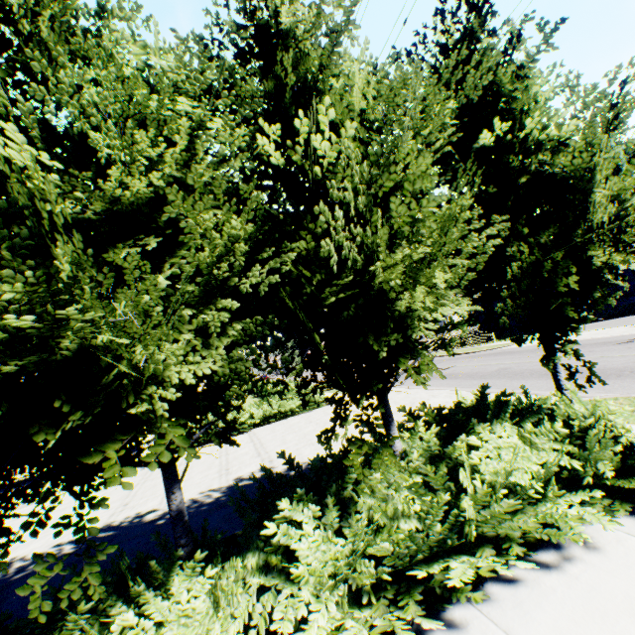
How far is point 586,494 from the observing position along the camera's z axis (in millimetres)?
3590

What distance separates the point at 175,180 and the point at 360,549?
3933 mm

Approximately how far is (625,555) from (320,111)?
4918 millimetres

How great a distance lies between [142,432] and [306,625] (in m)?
2.06

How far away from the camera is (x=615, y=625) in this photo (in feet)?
7.77

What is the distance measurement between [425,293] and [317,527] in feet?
8.87

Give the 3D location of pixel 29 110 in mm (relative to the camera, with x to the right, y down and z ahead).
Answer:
(-2339, -1679, 2576)

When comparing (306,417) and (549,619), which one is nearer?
(549,619)

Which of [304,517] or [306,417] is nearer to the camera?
[304,517]

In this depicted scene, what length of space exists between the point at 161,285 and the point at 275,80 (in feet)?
9.45

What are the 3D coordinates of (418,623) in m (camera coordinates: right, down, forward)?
(0.89, 2.70, 2.80)

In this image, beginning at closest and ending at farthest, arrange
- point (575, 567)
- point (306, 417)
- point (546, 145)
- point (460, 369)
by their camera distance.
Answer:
point (575, 567) → point (546, 145) → point (306, 417) → point (460, 369)

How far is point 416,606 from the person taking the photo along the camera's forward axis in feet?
8.79

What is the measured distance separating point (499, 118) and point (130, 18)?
5.14m

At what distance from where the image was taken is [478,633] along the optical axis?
2574 mm

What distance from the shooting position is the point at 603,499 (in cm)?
361

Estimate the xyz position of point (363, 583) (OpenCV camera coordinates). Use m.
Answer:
(0.41, 2.36, 2.81)

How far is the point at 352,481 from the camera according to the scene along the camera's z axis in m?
3.36

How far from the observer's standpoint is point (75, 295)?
196 centimetres

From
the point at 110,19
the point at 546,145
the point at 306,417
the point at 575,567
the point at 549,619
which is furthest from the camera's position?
the point at 306,417

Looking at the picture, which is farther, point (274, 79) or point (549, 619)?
point (274, 79)

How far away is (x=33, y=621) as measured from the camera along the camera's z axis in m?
2.75

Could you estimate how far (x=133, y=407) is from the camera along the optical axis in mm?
2531
